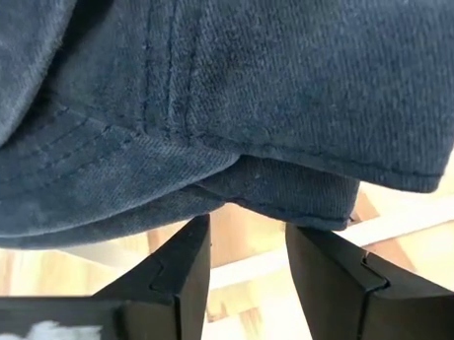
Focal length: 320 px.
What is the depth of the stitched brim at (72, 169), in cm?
9.4
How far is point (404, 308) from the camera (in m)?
0.051
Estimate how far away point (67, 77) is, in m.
0.083
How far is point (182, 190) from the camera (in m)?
0.097
